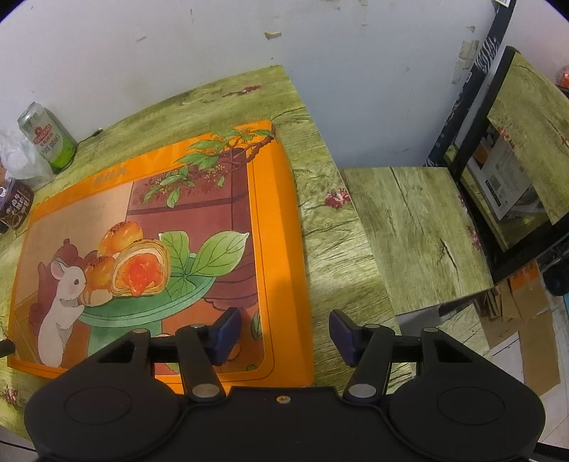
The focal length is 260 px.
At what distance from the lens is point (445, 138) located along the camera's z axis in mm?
598

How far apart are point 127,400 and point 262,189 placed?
0.613 feet

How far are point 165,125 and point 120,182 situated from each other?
7.20 inches

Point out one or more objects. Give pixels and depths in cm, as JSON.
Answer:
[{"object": "box", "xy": [142, 231], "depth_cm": 21.9}]

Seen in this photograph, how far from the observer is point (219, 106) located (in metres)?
0.375

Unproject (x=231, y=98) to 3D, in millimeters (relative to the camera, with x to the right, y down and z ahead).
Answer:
(-88, -247, 381)

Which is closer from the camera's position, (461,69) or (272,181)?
(272,181)

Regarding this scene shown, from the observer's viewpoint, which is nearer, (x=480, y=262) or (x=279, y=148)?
(x=279, y=148)

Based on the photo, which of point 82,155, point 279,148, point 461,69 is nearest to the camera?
point 279,148

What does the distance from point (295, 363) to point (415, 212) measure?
1.883 ft

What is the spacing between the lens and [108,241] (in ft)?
0.726

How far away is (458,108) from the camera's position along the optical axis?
51.4 centimetres

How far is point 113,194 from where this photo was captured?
24.7 cm

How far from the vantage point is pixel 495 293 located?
26.48 inches

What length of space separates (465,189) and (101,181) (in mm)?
837

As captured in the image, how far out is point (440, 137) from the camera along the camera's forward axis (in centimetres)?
60.7

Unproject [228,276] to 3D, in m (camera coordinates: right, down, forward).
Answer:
(-0.040, 0.019, 0.184)

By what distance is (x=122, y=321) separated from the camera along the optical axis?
182mm
